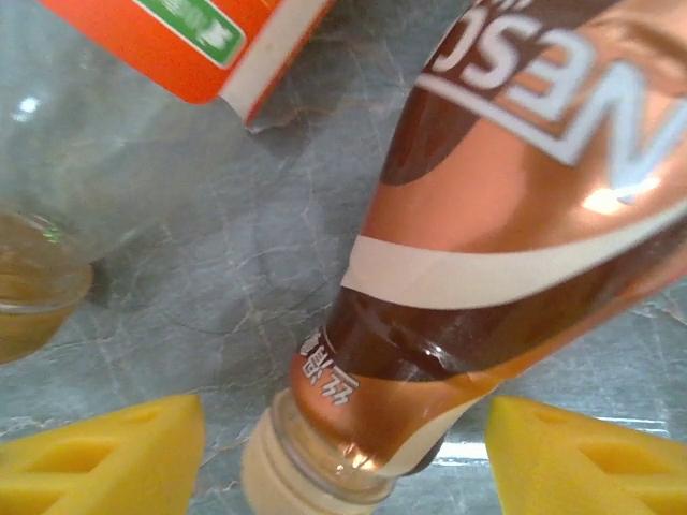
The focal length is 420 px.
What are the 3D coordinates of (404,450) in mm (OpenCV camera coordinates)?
(12, 35, 76)

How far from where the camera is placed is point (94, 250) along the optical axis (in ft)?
0.29

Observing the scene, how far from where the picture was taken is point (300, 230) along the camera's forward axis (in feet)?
0.36

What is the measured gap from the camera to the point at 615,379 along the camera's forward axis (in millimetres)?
107

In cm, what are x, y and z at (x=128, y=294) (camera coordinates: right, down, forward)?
(-5.9, 1.0, 11.7)

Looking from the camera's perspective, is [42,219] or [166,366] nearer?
[42,219]

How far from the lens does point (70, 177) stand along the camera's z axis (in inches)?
2.82

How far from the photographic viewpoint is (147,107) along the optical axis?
66 millimetres

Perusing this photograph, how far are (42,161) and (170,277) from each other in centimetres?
5.1

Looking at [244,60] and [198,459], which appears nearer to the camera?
[244,60]

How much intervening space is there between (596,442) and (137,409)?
8.3cm

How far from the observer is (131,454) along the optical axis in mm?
65

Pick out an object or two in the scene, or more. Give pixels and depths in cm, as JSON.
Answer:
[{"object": "copper-brown labelled bottle", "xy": [514, 216], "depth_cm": 5.5}, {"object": "orange-labelled bottle", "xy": [193, 43], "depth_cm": 6.2}]

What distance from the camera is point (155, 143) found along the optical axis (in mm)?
72

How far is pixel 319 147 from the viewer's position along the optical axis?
10.8 centimetres

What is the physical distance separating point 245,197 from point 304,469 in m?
0.07

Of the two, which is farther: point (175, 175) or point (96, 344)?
point (96, 344)
